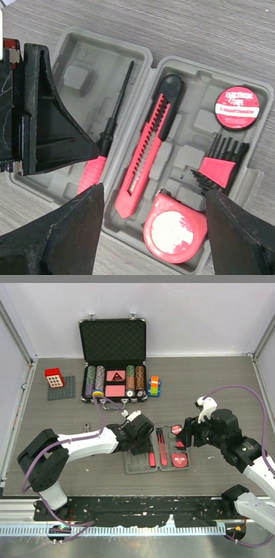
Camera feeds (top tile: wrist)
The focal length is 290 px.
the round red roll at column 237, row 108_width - 4 centimetres
